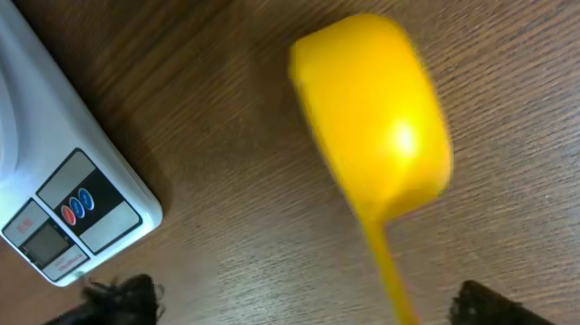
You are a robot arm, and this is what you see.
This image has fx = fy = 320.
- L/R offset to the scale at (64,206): left 161 mm
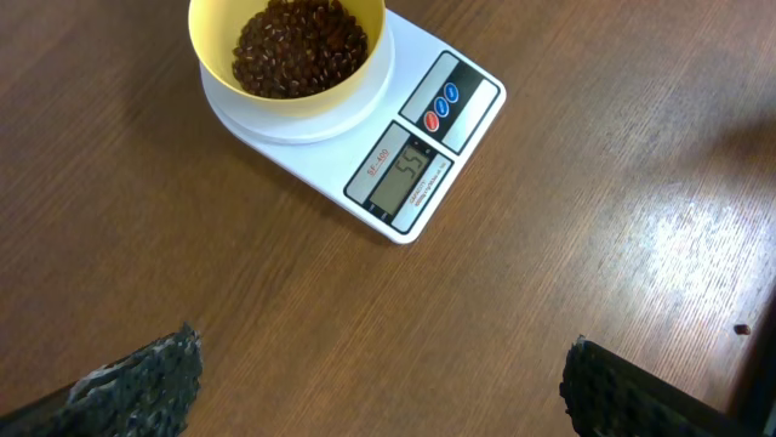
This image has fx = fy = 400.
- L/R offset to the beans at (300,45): left 63 mm
